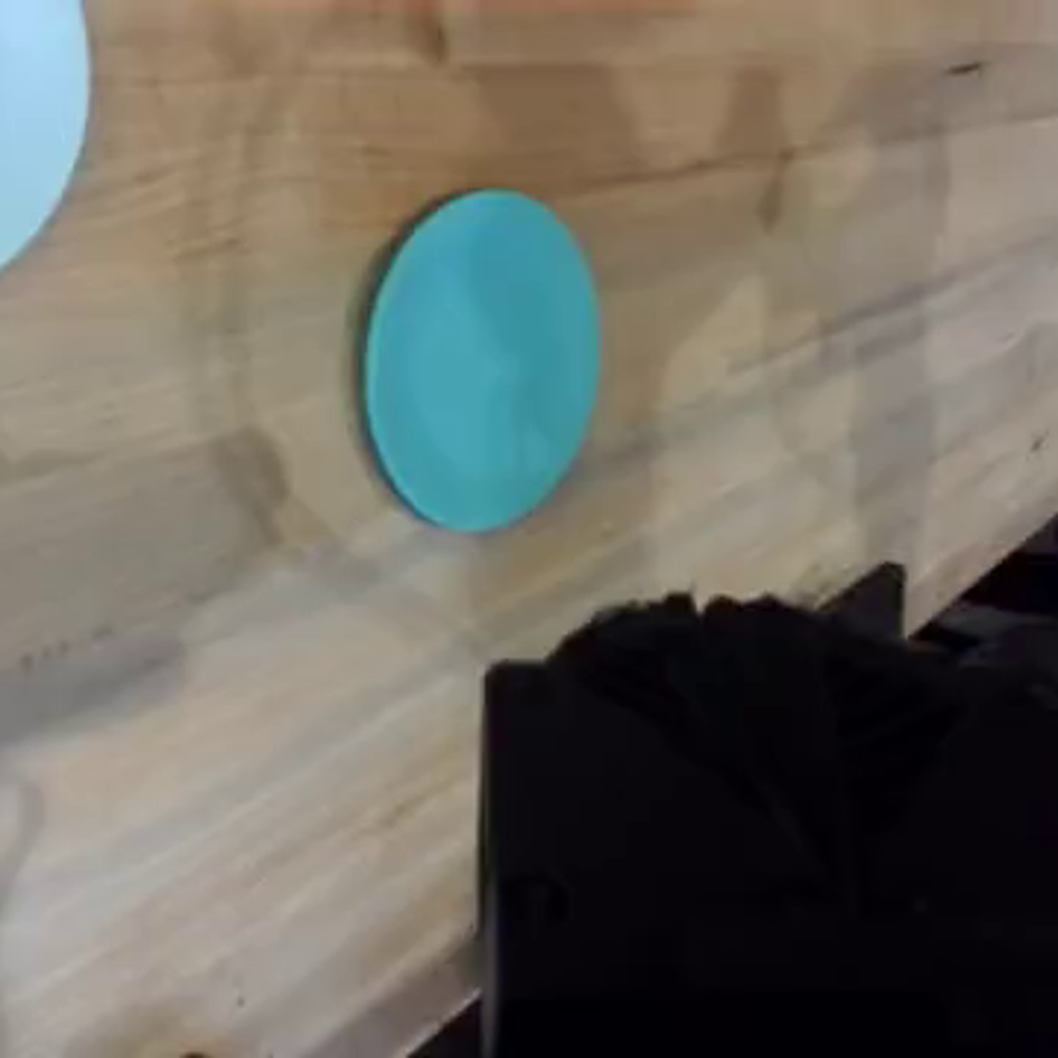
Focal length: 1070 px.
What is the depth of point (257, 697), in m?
0.336
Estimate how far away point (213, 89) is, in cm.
28.6
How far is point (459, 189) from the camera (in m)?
0.354
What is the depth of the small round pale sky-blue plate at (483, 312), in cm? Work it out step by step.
Actual size ≈ 11.5 cm
Edges: (481, 192), (481, 530)
Size in pixels = 530 - 192 = 338 px
Depth = focal length × actual size / size in pixels = 1070 × 11.5 / 338 = 36.4 cm
